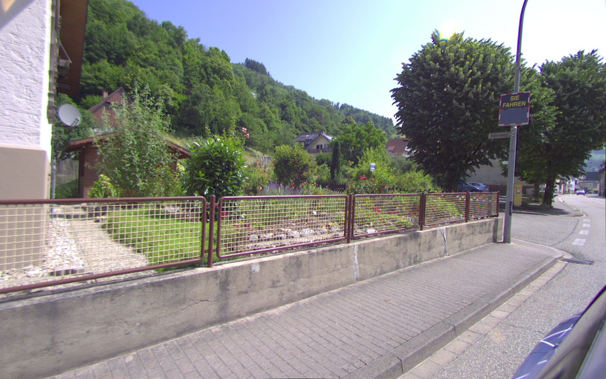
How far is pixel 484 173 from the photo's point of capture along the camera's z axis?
4367 centimetres

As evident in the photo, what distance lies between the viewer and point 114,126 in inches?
297

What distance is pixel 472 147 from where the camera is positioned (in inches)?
689

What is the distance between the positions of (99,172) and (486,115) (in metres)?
17.1

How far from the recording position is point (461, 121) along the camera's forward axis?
61.4ft

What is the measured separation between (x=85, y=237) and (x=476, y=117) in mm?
17561

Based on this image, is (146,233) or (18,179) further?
(146,233)

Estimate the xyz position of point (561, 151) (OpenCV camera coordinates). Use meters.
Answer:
(16.73, -2.13, 19.98)

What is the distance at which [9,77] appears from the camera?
9.34 ft

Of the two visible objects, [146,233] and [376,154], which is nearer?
[146,233]

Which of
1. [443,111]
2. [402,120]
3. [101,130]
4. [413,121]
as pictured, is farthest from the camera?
[402,120]

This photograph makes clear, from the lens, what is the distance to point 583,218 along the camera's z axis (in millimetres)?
15629

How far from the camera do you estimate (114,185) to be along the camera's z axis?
7.40 metres

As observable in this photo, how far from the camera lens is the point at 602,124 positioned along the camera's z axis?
18051 mm

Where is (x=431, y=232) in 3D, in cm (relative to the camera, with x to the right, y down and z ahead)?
(243, 83, 575)

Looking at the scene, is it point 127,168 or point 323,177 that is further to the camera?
point 323,177

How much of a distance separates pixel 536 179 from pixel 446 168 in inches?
931

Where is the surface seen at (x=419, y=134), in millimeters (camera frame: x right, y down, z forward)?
(7167, -2951, 18676)

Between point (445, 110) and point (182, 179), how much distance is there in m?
15.5

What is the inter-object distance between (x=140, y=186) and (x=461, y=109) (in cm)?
1613

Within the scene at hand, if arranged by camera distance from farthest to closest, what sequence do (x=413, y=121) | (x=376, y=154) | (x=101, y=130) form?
1. (x=376, y=154)
2. (x=413, y=121)
3. (x=101, y=130)

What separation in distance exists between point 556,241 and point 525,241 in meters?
1.35

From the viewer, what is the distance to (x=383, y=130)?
61.5 metres
